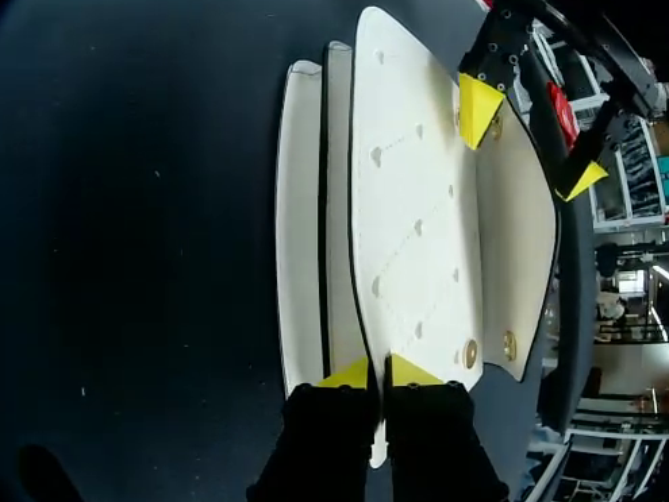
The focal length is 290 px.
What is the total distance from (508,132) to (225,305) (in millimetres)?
171

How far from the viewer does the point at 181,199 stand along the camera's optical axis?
11.2cm

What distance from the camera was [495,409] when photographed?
25.9cm

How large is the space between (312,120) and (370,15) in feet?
0.22

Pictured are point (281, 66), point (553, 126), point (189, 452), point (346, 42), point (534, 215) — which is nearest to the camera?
point (189, 452)

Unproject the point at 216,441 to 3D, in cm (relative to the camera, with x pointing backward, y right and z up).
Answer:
(-10.7, -6.1, -9.0)

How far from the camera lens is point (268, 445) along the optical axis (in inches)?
4.76

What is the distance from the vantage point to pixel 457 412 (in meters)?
0.06

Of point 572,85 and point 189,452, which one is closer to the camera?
point 189,452

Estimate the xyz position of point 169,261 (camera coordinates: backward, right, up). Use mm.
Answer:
(-107, -71, -4)

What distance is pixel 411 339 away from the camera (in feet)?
0.37

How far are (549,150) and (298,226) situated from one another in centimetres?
99.9

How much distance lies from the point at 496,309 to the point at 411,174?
0.10m

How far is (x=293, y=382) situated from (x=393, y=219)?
9.4cm

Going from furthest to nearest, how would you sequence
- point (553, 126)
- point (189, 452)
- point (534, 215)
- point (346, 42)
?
1. point (553, 126)
2. point (346, 42)
3. point (534, 215)
4. point (189, 452)

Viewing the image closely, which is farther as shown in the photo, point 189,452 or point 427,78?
point 427,78

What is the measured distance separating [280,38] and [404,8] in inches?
7.23

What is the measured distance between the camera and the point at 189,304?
0.11 m

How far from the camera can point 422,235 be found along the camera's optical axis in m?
0.12

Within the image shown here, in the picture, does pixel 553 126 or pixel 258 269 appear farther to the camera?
pixel 553 126

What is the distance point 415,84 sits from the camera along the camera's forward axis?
123 millimetres

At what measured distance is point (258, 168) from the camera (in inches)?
5.24

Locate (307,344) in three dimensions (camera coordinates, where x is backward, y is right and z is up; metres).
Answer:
(-0.139, -0.015, -0.047)
